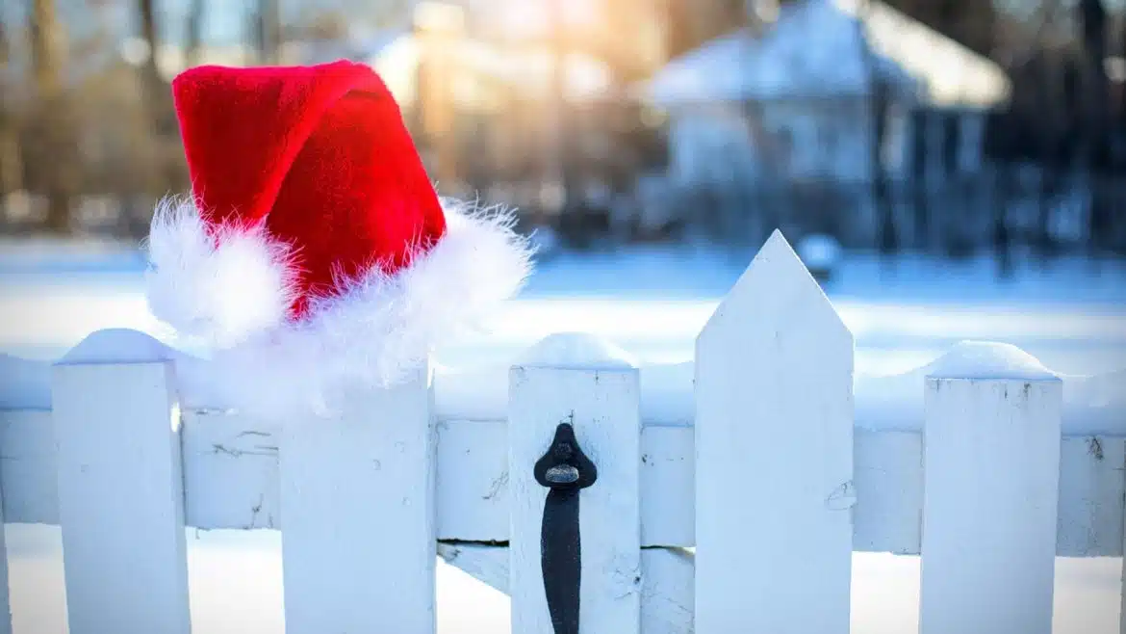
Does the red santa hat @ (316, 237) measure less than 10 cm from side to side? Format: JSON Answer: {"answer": false}
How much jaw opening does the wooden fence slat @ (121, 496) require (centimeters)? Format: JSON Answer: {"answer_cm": 8.6}
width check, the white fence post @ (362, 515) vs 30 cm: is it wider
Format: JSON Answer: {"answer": false}
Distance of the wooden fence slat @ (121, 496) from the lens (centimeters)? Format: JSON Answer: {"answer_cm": 93.5}
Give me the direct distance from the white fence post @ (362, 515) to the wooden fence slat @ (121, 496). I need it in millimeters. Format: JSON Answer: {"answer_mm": 169}
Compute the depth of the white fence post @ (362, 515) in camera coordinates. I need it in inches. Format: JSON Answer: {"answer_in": 36.3}
